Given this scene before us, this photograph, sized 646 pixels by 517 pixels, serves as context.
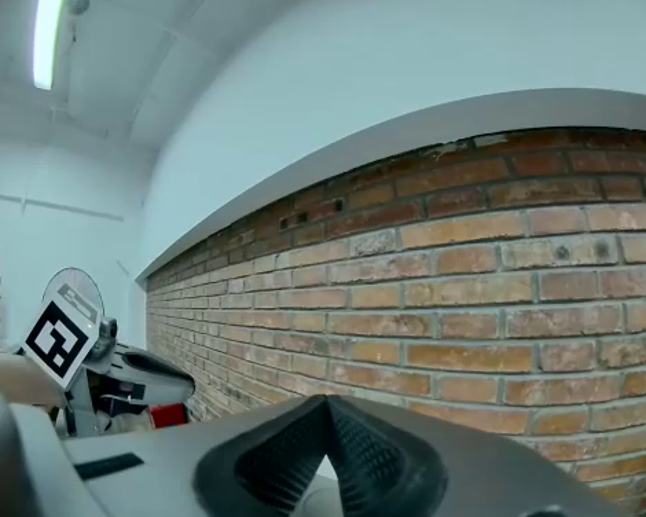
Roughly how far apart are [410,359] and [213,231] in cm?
81.6

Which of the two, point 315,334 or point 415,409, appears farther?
point 315,334

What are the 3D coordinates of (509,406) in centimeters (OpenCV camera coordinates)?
(31.4, 23.7, 21.7)

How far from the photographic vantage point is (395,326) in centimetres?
37.4

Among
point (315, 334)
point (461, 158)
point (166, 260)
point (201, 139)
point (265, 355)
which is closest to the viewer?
point (461, 158)

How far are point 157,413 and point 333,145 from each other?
1.499 m

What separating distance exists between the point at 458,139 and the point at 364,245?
0.931ft

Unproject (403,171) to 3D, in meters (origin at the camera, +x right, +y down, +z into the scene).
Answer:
(0.173, -0.195, 0.428)

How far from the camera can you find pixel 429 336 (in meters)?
0.333

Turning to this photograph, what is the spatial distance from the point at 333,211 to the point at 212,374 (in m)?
0.826

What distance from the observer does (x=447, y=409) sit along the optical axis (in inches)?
10.92

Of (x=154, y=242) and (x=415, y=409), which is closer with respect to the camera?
(x=415, y=409)

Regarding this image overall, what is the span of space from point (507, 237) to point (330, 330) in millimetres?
405

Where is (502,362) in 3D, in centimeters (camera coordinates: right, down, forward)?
(29.8, 16.3, 24.8)

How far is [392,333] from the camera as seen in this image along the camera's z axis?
0.374 metres

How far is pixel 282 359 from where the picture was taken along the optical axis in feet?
1.736

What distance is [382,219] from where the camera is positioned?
437mm

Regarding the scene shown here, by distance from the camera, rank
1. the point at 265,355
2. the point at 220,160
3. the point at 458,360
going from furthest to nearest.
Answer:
the point at 220,160, the point at 265,355, the point at 458,360

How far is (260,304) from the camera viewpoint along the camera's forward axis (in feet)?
2.048

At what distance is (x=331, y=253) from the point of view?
19.63 inches

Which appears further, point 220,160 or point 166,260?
point 166,260

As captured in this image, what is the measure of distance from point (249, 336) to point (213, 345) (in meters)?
0.279

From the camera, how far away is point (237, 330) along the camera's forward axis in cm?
68.1
